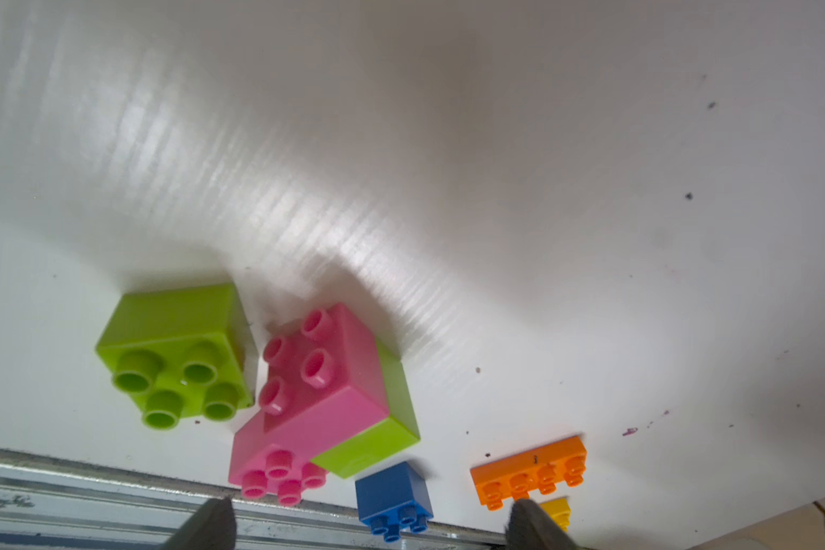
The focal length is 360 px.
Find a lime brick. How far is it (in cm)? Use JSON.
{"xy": [176, 356], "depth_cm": 9.2}
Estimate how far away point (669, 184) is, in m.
0.105
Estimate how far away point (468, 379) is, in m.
0.151
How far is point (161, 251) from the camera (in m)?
0.094
